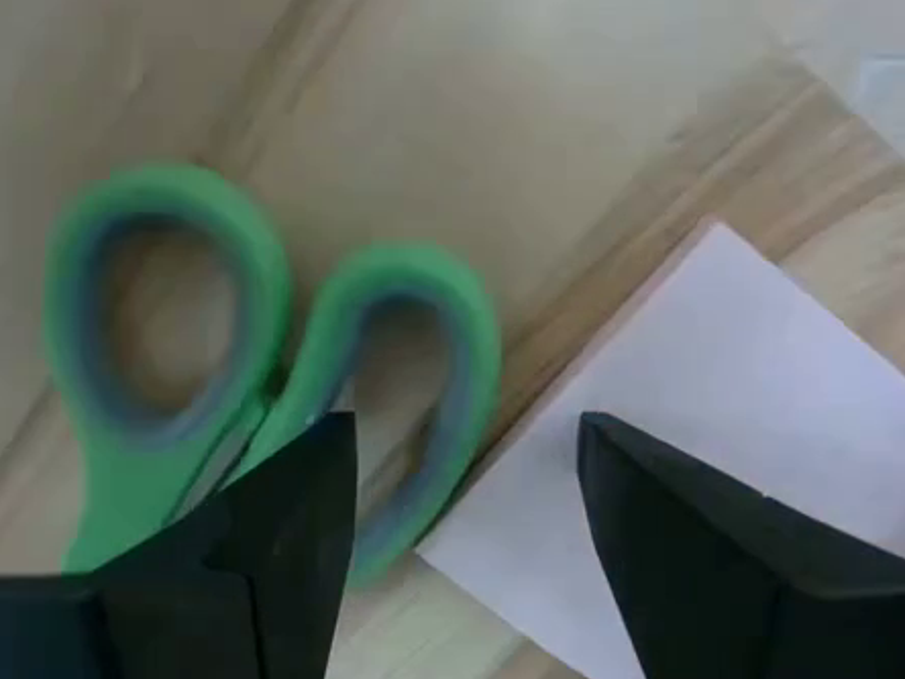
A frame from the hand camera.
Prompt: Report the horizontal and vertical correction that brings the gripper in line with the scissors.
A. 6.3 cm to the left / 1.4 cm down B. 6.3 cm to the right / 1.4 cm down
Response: A. 6.3 cm to the left / 1.4 cm down

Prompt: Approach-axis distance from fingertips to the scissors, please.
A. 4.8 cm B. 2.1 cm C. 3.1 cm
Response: B. 2.1 cm

